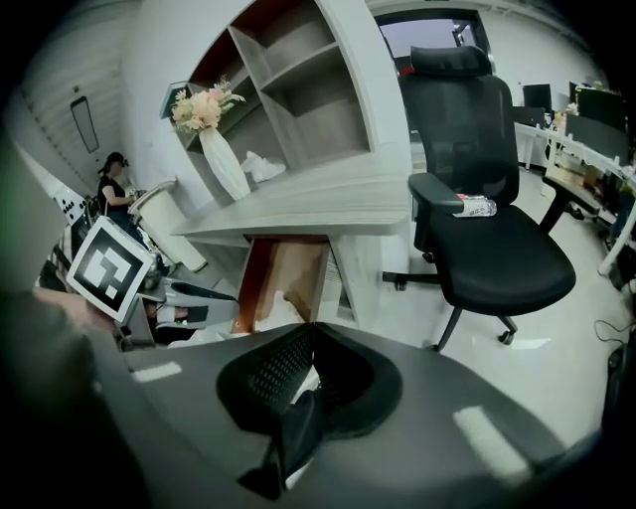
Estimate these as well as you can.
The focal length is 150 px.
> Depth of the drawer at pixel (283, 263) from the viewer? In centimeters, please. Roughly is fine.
It's roughly 32 cm from the lens.
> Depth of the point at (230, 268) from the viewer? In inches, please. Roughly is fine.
Approximately 35 in.
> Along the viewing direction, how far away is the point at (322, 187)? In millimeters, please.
About 203 mm from the camera.
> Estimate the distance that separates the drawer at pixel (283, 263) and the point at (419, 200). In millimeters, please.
Best guess: 326 mm.
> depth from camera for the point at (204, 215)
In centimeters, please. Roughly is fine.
48 cm or so.
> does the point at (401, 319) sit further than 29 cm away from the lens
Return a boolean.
true
